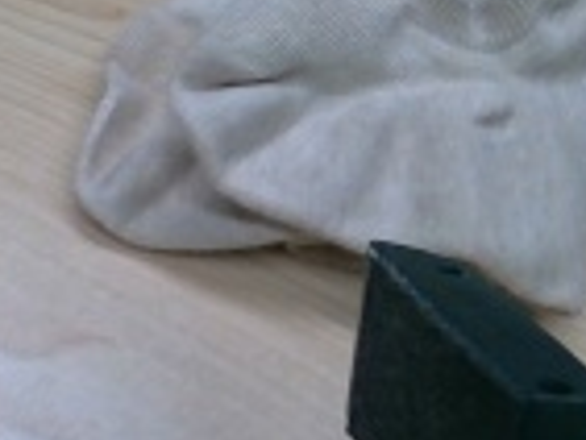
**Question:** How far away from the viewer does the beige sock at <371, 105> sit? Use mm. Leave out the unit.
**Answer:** 199

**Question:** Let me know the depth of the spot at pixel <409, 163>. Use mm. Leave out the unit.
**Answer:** 196

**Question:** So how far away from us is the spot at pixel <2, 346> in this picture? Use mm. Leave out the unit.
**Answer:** 172

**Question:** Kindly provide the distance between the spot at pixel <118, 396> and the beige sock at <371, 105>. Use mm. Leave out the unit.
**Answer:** 81

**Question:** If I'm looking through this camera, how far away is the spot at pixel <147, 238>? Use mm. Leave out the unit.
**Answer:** 195

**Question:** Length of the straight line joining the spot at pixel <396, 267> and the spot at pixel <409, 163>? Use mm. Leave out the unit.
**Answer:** 98

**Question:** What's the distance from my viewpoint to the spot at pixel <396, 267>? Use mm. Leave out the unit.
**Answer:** 100

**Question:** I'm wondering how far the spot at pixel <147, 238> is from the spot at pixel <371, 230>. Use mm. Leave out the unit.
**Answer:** 47

